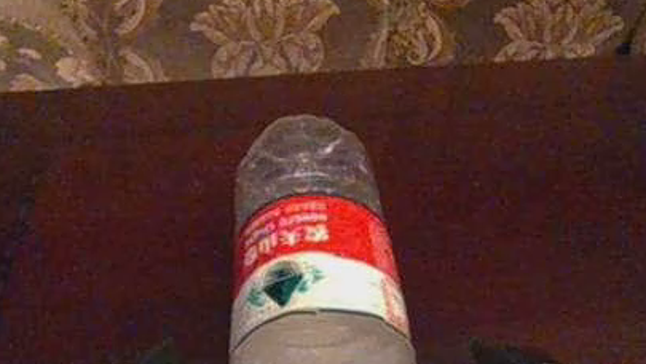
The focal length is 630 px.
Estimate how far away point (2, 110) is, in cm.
43.9
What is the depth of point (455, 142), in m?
0.396
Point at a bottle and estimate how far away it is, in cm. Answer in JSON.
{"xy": [319, 332], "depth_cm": 21.1}
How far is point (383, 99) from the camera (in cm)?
44.1
